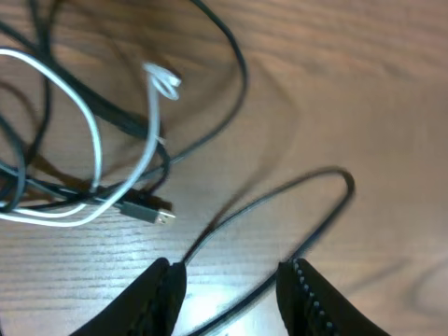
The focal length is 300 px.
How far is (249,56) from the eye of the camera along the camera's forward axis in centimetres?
24.5

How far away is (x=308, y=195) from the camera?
270mm

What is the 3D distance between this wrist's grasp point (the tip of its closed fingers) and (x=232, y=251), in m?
0.167

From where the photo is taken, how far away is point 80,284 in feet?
0.758

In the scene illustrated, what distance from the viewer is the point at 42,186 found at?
0.216 m

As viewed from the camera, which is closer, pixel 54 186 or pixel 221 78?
pixel 54 186

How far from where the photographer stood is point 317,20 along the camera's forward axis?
25.5 centimetres

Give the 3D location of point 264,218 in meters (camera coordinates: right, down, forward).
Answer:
(0.035, 0.044, 0.262)

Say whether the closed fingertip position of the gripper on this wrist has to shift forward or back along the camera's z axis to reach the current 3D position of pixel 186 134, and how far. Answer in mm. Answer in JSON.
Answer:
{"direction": "forward", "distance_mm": 144}

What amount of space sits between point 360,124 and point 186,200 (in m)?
0.170

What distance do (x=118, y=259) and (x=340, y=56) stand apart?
0.825ft

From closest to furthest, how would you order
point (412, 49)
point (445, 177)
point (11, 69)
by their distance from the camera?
1. point (11, 69)
2. point (412, 49)
3. point (445, 177)

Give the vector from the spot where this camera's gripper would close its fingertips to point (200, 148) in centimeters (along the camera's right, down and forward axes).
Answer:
(-2.0, -4.9, 14.7)

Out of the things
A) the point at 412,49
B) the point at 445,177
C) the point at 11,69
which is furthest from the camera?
the point at 445,177

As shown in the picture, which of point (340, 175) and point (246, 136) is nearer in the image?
point (246, 136)

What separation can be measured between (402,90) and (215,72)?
0.181 m

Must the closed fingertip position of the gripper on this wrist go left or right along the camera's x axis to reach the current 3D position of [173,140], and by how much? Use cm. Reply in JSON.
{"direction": "left", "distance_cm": 4.1}

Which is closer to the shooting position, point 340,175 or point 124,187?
point 124,187

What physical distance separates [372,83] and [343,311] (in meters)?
0.263

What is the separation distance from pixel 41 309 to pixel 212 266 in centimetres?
13.1

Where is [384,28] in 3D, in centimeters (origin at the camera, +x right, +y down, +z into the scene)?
(14.7, -12.8, 27.1)

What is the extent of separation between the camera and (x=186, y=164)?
241 mm

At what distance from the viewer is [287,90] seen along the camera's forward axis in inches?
10.04

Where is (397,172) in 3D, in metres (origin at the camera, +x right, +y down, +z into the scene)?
(0.169, 0.005, 0.290)

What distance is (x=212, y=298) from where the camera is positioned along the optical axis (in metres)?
0.258

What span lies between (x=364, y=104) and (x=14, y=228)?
30.1 cm

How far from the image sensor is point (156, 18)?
0.226 metres
